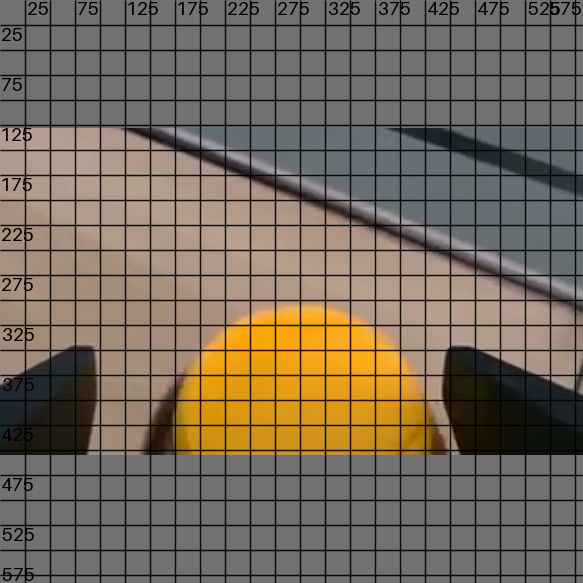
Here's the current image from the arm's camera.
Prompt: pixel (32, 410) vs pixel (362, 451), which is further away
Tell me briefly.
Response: Looks like pixel (362, 451).

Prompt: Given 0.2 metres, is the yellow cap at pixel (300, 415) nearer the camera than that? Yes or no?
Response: yes

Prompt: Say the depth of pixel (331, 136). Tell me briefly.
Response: The camera is 1.634 metres from pixel (331, 136).

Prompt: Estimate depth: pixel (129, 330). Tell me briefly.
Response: It's 0.279 metres away.

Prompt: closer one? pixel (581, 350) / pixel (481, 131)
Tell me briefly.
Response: Pixel (581, 350).

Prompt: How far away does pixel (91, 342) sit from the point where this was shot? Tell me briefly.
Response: About 0.275 metres.

